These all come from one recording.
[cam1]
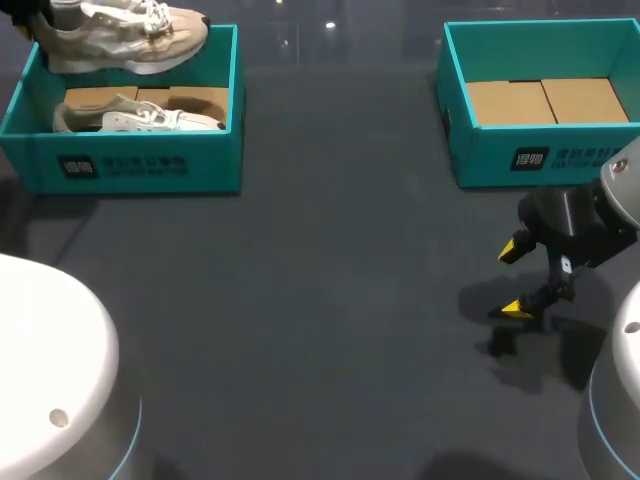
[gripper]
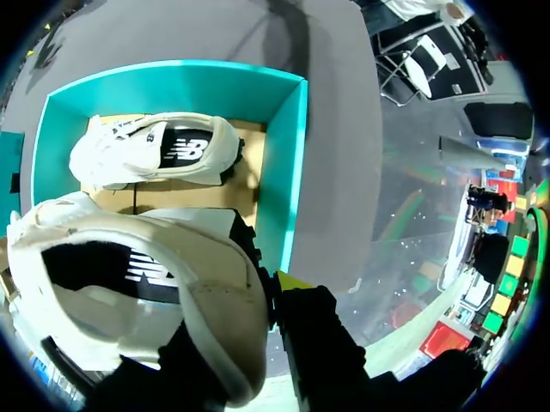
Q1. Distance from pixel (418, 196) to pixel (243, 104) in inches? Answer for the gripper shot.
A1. Around 79.1 in.

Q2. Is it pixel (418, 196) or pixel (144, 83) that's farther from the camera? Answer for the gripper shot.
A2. Pixel (418, 196) is further away.

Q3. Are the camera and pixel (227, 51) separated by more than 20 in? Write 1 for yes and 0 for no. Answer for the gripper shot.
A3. 0

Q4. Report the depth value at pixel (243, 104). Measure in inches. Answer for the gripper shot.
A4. I'd estimate 8.5 in.

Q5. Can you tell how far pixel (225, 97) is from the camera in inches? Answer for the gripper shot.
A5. That's 7.7 in.

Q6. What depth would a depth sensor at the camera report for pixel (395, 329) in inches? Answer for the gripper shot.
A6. Roughly 69.1 in from the viewpoint.

